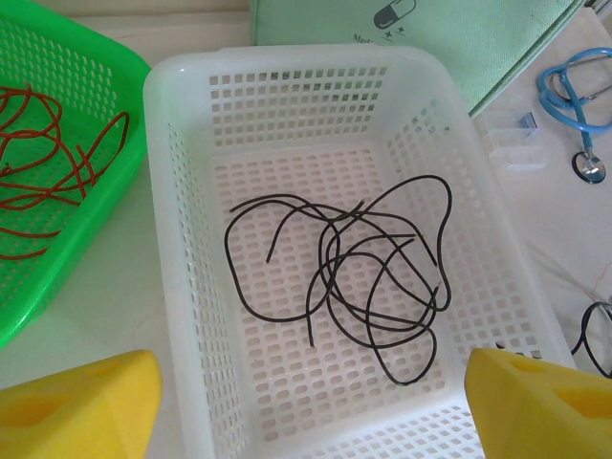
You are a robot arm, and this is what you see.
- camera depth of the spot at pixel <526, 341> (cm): 28.4
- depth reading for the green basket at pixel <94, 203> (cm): 24.8
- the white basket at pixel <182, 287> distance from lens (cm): 23.3
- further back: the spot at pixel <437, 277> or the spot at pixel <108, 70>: spot at pixel <437, 277>
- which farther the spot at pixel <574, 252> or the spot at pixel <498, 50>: spot at pixel <574, 252>
